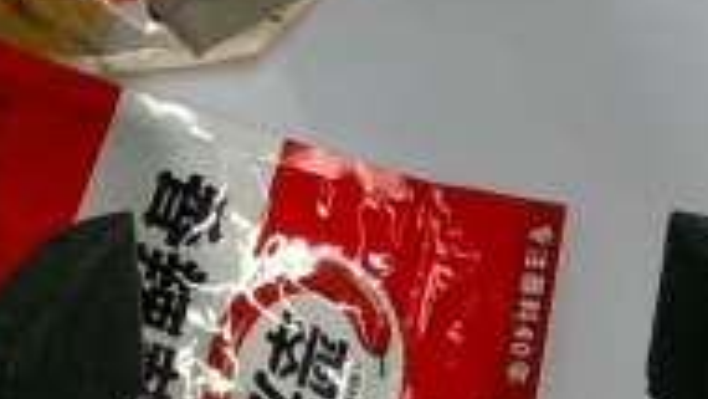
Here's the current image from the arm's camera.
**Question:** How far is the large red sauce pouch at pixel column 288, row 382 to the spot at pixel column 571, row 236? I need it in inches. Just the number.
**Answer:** 5

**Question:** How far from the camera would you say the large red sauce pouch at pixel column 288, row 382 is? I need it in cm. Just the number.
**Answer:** 26

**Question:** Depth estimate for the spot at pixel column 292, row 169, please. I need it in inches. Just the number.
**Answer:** 11

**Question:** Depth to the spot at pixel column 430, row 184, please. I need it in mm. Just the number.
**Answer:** 288

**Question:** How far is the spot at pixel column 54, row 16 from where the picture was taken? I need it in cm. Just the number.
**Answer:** 27

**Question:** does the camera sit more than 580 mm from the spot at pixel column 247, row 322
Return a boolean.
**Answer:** False

